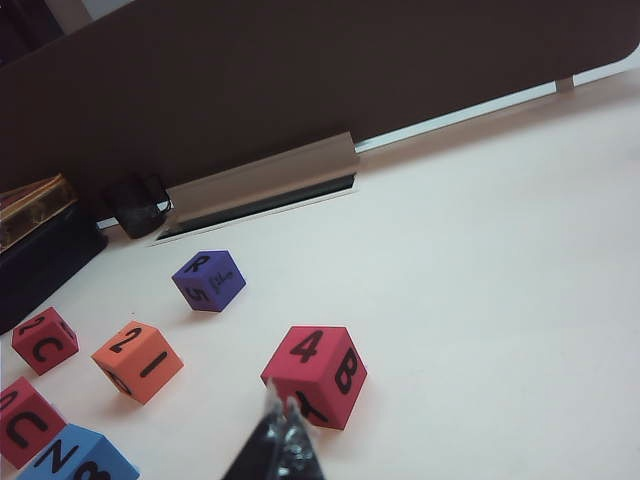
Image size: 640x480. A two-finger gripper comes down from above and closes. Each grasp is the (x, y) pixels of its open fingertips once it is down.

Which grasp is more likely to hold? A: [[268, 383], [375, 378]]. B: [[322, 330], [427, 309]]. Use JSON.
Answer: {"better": "A", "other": "misses"}

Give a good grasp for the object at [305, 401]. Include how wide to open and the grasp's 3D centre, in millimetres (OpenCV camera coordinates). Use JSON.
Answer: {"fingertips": [[270, 413], [359, 343]], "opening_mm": 85, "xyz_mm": [-7, 105, 345]}

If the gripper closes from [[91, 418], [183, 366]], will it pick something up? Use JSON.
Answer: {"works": false, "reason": "slips"}

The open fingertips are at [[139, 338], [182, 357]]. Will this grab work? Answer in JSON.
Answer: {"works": true}

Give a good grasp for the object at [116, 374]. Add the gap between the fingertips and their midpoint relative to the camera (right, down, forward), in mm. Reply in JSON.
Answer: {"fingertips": [[100, 380], [183, 338]], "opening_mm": 88, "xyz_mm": [-182, 121, 454]}

